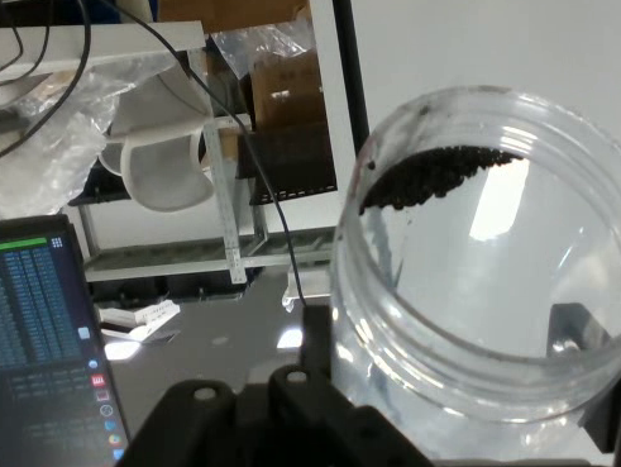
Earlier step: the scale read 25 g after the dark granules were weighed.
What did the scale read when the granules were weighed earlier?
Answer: 25 g
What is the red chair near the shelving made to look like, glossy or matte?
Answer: The chair near the shelving is white or pale grey, not red.
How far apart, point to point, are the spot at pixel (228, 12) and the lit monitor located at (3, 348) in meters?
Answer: 0.60
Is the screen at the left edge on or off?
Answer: It is on
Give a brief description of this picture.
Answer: A black gripper is next to a clear jar with small dark granules in it, with a lit screen, a pale chair, cardboard boxes and metal framing around the room.
